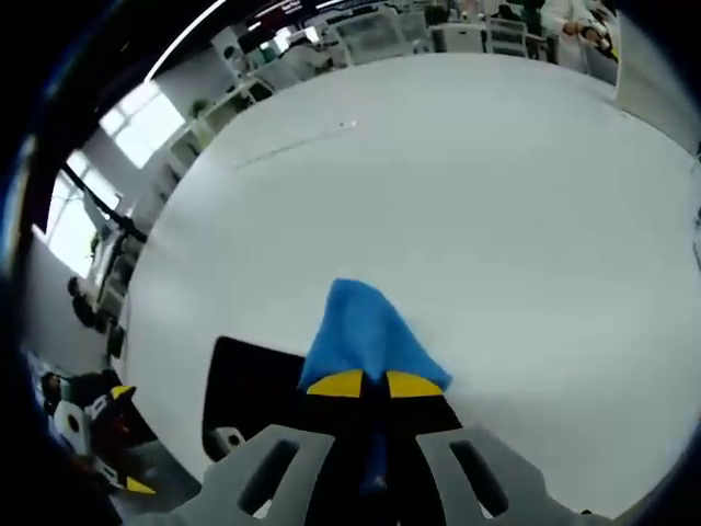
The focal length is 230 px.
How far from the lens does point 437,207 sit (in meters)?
0.22

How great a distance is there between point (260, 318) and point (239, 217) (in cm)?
19.5

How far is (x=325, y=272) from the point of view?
0.23 m

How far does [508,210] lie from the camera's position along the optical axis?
196 mm

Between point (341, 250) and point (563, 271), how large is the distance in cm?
22.0

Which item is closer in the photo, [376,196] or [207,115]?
[376,196]

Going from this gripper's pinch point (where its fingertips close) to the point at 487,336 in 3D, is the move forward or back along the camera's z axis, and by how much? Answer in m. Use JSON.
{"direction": "forward", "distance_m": 0.027}

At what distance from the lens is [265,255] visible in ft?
0.88

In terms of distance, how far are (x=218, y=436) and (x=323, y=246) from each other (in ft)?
0.83

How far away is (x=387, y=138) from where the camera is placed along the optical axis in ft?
1.01

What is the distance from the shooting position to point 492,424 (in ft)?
0.40

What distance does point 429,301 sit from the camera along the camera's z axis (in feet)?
0.60

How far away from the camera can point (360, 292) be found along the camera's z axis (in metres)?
0.13

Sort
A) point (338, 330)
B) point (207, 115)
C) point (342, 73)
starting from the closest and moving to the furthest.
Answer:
point (338, 330)
point (342, 73)
point (207, 115)

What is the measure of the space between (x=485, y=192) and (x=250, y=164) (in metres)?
0.45

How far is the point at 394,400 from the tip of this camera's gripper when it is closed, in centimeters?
4.6

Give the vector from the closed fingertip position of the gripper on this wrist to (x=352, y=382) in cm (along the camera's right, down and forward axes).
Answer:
(-1.6, -0.4, -3.3)

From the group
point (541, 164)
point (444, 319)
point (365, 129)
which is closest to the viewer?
point (444, 319)

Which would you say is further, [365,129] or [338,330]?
[365,129]

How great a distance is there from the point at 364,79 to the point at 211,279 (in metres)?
0.66

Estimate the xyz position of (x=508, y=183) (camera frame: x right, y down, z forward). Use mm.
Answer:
(163, -95, 210)

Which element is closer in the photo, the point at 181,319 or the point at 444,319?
the point at 444,319

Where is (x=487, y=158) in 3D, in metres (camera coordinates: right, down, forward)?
(0.155, -0.137, 0.235)

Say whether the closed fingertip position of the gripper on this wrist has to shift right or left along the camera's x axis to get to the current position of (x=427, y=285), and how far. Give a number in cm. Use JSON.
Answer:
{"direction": "right", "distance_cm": 4.3}

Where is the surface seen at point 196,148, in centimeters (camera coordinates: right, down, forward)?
(-310.5, -223.0, 304.1)

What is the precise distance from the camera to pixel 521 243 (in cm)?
17.7

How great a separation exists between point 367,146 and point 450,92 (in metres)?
0.25
